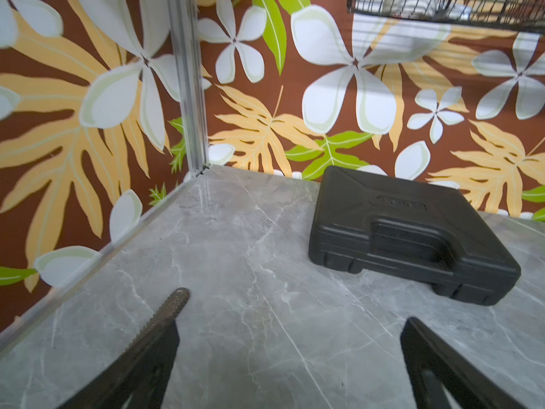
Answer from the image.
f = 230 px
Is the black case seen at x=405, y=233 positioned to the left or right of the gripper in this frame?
right
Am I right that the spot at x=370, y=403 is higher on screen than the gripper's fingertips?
nope
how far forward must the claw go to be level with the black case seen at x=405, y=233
around 18.3 cm
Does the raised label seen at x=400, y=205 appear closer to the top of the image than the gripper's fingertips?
yep
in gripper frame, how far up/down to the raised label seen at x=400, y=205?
down: 6.2 cm
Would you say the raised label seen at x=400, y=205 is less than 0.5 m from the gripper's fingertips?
yep
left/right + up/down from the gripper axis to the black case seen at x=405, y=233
right: 15.0 cm, down: 7.9 cm
